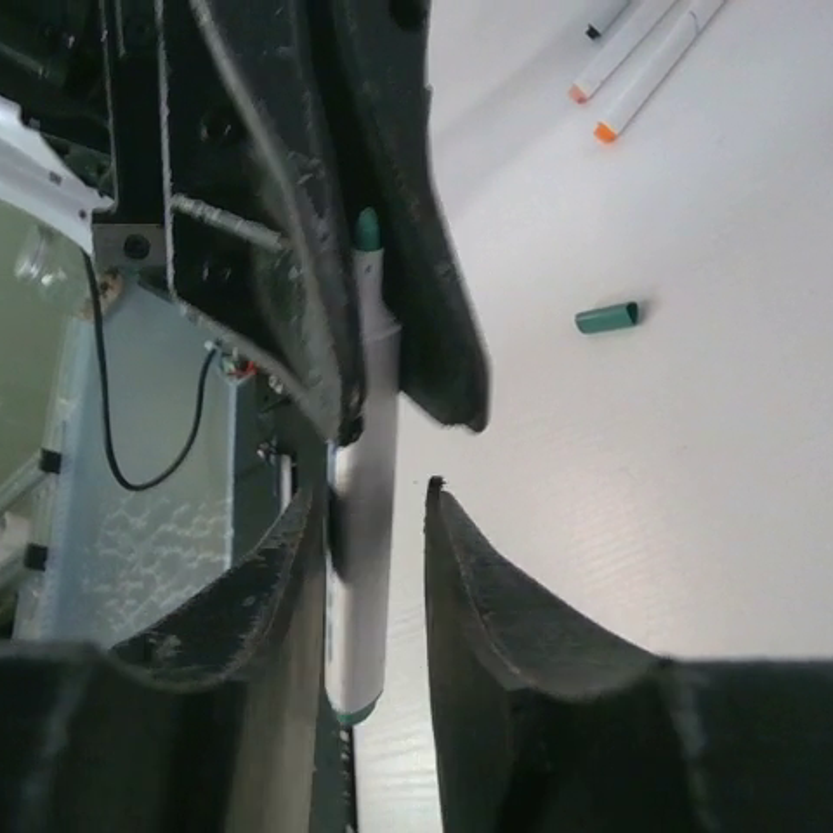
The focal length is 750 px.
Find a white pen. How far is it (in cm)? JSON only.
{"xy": [360, 537], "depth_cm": 13.4}
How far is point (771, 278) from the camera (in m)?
0.326
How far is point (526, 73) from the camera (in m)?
0.488
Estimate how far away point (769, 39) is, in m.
0.361
